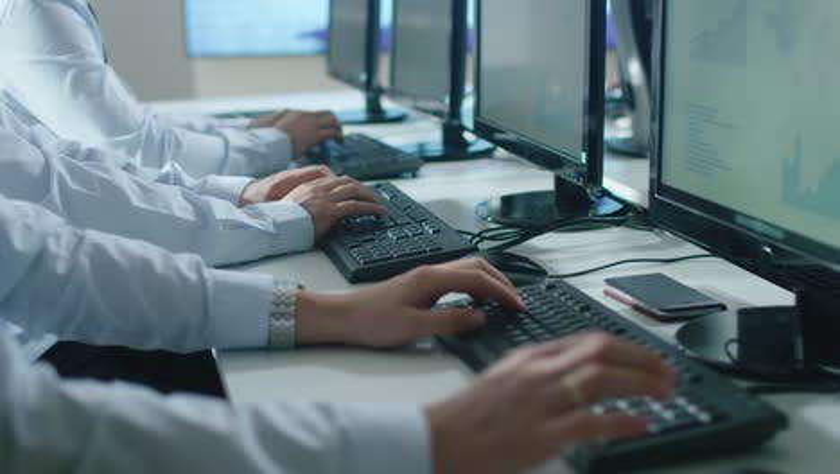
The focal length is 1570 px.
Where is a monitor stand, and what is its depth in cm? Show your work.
Location: (548, 207)
Edges: (476, 212), (621, 203)
Size in pixels = sqrt((621 - 476)^2 + (212 - 203)^2) = 145 px
True size ≈ 20.6 cm
Distance = focal length * true size / size in pixels = 1570 * 20.6 / 145 = 223.0 cm
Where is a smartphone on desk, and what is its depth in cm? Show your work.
Location: (661, 297)
Edges: (607, 286), (724, 309)
Size in pixels = sqrt((724 - 607)^2 + (309 - 286)^2) = 119 px
True size ≈ 13.5 cm
Distance = focal length * true size / size in pixels = 1570 * 13.5 / 119 = 178.1 cm
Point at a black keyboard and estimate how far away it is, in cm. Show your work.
Location: (393, 239)
Edges: (323, 250), (463, 237)
Size in pixels = sqrt((463 - 323)^2 + (250 - 237)^2) = 141 px
True size ≈ 17.7 cm
Distance = focal length * true size / size in pixels = 1570 * 17.7 / 141 = 197.1 cm
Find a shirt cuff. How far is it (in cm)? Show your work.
Location: (239, 309)
Edges: (239, 272), (239, 347)
Size in pixels = 347 - 272 = 75 px
True size ≈ 8.2 cm
Distance = focal length * true size / size in pixels = 1570 * 8.2 / 75 = 171.7 cm
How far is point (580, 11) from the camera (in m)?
1.967
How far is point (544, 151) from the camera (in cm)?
211.3
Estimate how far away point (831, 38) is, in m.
1.528
